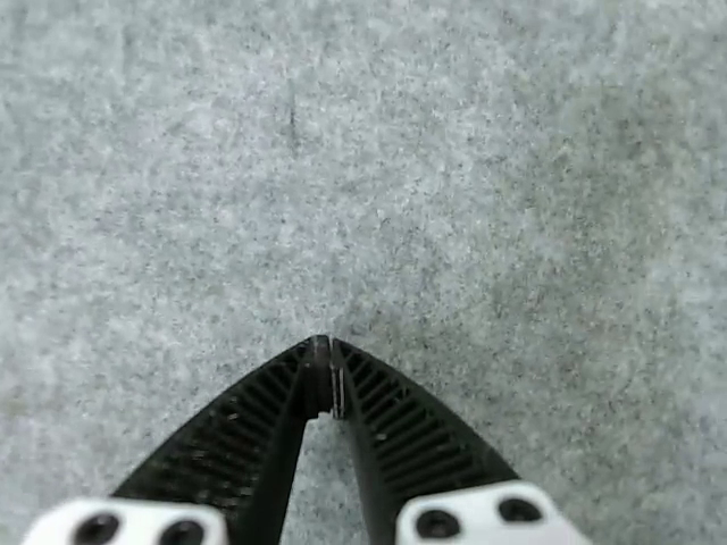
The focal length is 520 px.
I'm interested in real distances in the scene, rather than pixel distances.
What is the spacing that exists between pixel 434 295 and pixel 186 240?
0.070 metres

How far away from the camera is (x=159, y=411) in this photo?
13.6 centimetres

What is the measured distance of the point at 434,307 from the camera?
0.457 feet

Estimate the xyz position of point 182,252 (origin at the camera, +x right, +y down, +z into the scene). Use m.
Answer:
(-0.046, -0.004, 0.142)

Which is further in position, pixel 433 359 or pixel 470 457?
pixel 433 359

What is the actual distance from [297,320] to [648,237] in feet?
0.321

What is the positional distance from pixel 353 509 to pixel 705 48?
0.163 meters

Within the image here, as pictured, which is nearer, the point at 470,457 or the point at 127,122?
the point at 470,457

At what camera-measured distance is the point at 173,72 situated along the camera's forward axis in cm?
15.1

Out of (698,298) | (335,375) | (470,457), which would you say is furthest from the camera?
(698,298)

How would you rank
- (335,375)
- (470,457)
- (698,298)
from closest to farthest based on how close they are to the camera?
(470,457) → (335,375) → (698,298)

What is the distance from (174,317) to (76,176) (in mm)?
49

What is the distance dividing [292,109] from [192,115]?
1.13 inches

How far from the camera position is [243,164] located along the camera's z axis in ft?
0.479

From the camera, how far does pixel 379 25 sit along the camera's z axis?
15.2cm

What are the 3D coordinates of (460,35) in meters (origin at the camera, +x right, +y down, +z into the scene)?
(0.032, -0.067, 0.151)

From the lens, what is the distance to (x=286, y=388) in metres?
0.110

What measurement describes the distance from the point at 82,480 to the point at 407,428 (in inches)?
3.69

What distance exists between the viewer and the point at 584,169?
0.144 meters

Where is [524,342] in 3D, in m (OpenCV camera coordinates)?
(0.046, 0.020, 0.138)

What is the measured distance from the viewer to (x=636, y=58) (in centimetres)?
14.8

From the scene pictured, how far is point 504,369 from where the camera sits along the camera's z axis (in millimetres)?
137
